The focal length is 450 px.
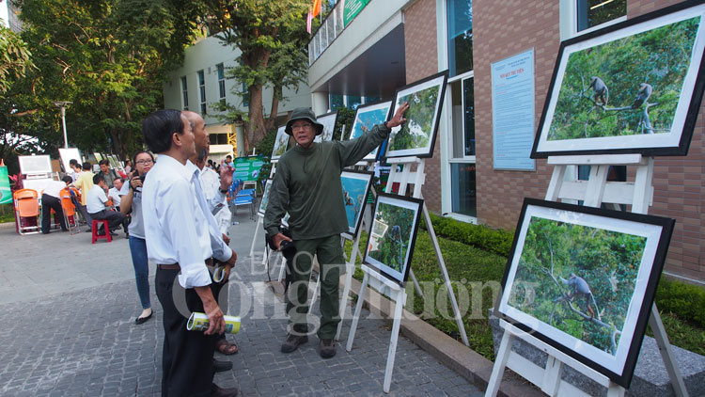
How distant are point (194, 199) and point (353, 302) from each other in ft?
10.5

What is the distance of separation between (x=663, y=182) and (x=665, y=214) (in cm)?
34

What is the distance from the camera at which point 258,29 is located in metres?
20.5

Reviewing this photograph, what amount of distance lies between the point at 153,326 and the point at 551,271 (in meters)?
4.25

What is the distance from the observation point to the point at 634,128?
7.15 ft

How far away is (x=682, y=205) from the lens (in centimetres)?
436

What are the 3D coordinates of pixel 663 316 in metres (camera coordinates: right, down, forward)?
(2.65, 1.00, 3.80)

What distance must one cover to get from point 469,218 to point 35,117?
26.4 meters

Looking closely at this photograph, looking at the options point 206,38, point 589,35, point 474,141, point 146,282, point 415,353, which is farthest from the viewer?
point 206,38

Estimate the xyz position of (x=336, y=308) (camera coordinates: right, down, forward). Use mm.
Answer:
(-146, 974, 3971)

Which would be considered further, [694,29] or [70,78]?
[70,78]

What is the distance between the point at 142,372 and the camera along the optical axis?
12.6 feet

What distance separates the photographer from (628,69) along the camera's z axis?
7.38 ft

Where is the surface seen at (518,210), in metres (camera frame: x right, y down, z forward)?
(2.53, 0.18, 6.82)

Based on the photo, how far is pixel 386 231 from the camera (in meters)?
3.73

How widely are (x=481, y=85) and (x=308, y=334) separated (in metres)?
5.20

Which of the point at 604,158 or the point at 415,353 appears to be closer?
the point at 604,158

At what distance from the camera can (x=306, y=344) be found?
13.9ft

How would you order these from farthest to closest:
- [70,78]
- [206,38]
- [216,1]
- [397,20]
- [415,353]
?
[206,38] > [70,78] > [216,1] > [397,20] > [415,353]

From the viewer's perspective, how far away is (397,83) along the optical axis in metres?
19.6

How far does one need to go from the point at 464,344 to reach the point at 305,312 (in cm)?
147

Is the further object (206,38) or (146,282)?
(206,38)

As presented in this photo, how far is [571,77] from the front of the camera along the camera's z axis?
257 cm
